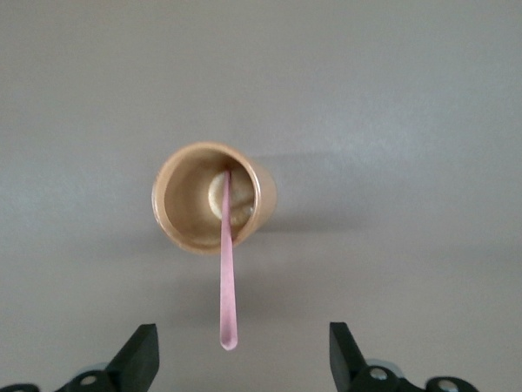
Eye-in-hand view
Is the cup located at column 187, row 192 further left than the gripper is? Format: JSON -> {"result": true}
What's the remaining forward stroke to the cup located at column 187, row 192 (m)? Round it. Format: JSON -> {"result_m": 0.16}
